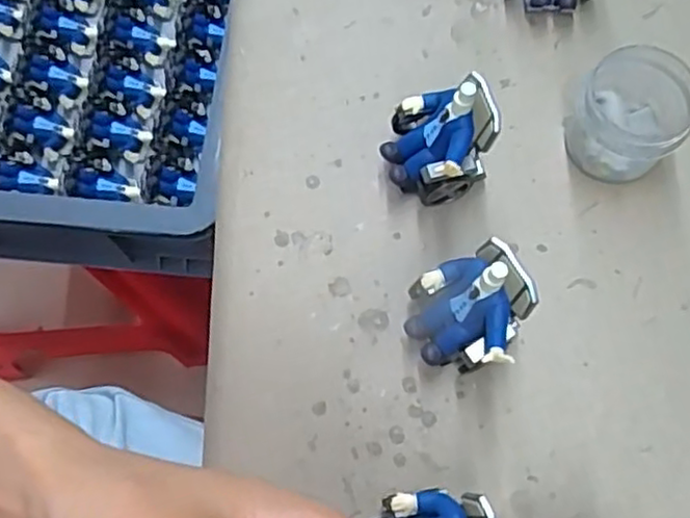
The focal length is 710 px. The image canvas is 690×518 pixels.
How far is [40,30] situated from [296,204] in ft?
1.334

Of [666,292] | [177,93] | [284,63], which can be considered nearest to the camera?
[666,292]

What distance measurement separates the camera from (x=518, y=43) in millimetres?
395

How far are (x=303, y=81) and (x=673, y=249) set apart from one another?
0.691ft

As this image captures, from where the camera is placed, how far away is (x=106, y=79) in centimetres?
61.4

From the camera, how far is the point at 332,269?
0.347m

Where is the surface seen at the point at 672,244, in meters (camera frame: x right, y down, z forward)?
(0.165, -0.007, 0.351)

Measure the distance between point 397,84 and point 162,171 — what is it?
0.267m

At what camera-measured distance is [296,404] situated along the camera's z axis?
324 mm

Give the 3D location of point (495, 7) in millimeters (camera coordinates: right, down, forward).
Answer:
(86, -143, 402)

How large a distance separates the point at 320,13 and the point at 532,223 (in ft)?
0.552

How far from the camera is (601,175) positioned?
0.358 m

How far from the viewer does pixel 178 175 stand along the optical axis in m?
0.588

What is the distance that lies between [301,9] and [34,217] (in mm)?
231

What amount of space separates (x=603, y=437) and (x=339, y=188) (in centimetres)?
17.4

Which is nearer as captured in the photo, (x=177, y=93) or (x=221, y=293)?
(x=221, y=293)

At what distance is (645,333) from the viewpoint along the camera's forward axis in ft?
1.100

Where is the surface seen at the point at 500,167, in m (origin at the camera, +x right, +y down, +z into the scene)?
(0.080, -0.047, 0.364)

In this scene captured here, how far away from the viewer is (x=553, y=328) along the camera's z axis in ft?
1.104

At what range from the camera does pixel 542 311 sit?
0.339 m

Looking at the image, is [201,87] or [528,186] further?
[201,87]

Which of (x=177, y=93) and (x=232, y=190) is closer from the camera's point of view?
(x=232, y=190)

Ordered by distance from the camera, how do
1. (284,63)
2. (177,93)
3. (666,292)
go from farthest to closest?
(177,93)
(284,63)
(666,292)
